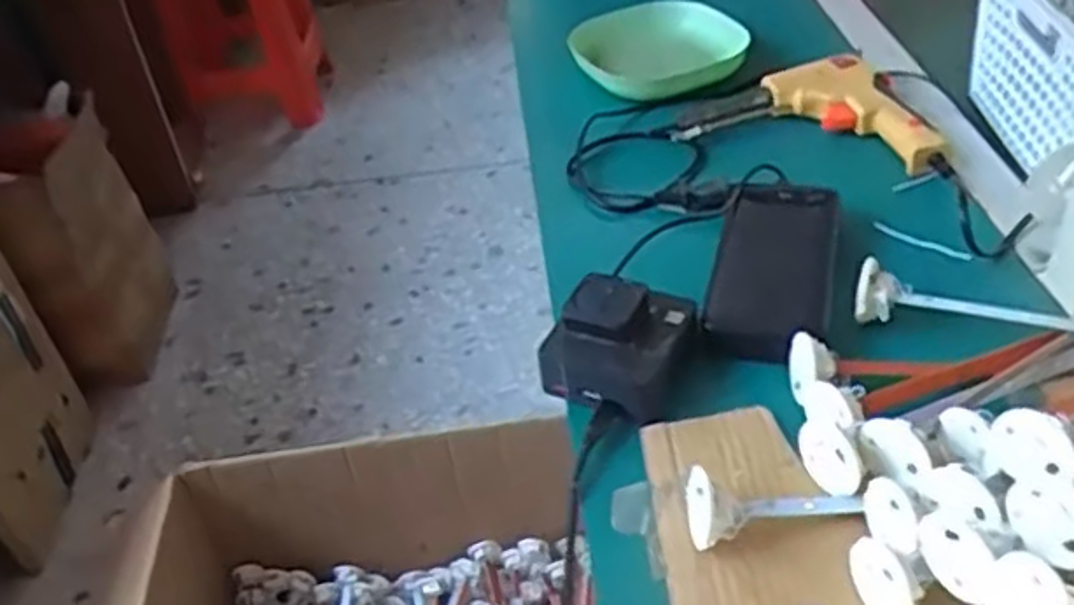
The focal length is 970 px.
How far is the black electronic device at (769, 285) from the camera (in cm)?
61.1
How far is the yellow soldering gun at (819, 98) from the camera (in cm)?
75.8
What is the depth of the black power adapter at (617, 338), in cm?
55.8
